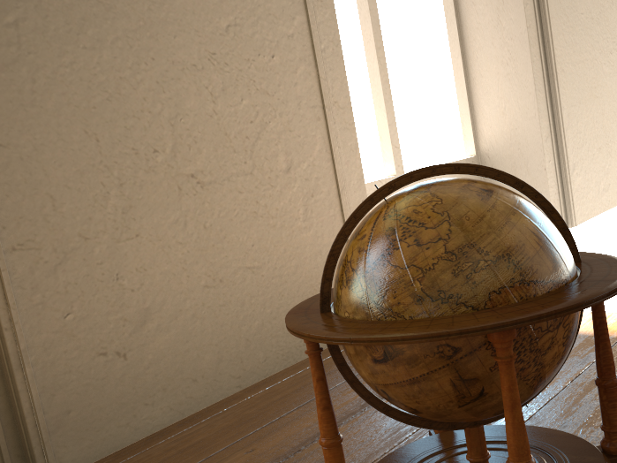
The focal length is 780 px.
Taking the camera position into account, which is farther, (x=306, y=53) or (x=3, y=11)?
(x=306, y=53)

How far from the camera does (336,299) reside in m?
2.84

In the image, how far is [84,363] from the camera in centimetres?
465

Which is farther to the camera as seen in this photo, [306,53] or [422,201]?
[306,53]

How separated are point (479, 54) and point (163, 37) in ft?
19.5

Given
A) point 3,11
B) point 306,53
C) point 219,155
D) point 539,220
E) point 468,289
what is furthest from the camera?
point 306,53

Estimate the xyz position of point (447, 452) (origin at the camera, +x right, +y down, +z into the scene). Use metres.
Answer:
(0.59, 0.93, 3.23)

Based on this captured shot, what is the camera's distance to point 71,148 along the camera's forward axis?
15.5 ft

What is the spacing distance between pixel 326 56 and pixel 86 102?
2.52 meters

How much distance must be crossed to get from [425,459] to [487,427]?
38 centimetres

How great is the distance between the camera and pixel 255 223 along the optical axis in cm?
582

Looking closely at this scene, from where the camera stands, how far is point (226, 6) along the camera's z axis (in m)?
5.77

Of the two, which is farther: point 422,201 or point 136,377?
point 136,377

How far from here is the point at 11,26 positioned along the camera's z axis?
4.49 m

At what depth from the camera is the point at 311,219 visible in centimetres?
629

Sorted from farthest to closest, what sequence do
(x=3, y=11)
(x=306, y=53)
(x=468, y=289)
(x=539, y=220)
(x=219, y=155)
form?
(x=306, y=53)
(x=219, y=155)
(x=3, y=11)
(x=539, y=220)
(x=468, y=289)

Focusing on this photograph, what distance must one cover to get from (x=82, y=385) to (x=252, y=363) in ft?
4.63

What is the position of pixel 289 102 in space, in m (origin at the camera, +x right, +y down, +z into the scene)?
(-0.14, -1.01, 6.21)

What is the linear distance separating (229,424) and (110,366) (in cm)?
82

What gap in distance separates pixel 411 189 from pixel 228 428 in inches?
100

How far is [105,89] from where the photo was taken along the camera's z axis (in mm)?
4926

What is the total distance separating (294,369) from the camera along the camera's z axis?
5.86 meters

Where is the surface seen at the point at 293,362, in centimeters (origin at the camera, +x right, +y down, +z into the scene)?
(-12, 101, 601)
